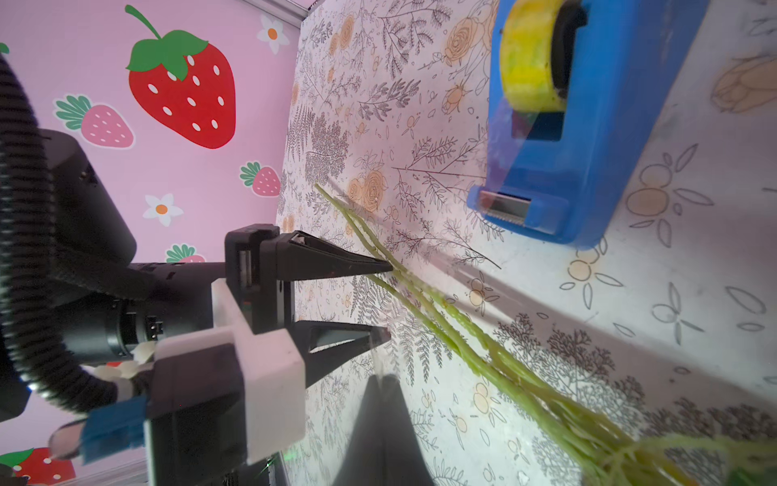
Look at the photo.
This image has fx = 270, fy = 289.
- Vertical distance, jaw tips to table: 0.095 metres
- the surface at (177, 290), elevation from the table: 0.157 metres
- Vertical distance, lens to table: 0.153 metres
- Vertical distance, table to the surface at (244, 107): 0.076 metres
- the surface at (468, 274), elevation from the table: 0.000 metres
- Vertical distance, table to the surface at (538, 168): 0.031 metres
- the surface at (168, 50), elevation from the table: 0.204 metres
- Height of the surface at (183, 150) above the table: 0.174 metres
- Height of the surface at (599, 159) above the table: 0.030 metres
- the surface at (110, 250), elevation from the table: 0.182 metres
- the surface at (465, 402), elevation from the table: 0.000 metres
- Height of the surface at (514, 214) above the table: 0.044 metres
